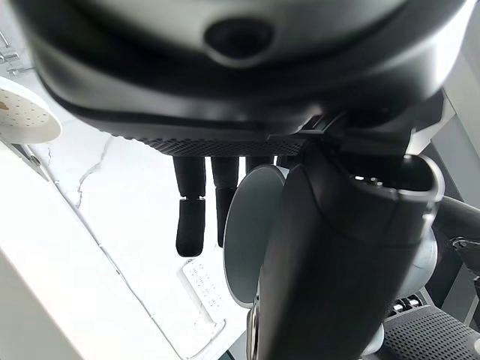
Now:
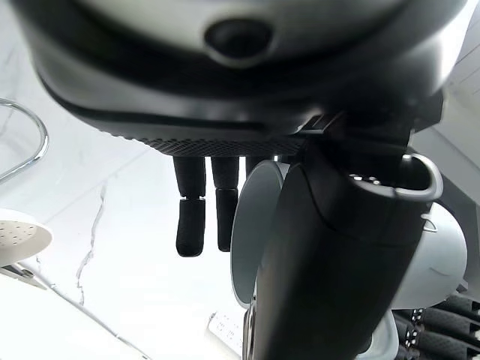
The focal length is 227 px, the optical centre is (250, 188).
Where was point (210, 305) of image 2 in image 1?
hidden
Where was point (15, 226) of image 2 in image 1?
[30, 108]
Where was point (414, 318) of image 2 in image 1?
hidden
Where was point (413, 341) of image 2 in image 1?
hidden
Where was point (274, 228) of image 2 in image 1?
on the gripper
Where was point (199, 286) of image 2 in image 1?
hidden
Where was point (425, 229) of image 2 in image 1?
hidden
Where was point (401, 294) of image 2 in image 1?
hidden
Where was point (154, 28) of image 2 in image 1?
on the gripper
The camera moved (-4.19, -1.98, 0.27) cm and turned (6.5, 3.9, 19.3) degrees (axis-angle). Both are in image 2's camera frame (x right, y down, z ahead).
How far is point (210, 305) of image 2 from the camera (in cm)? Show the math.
In image 1: hidden, so can't triangulate
Depth by eye ≈ 69.4 cm
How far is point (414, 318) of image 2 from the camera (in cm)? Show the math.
In image 1: hidden, so can't triangulate
Depth by eye ≈ 16.8 cm
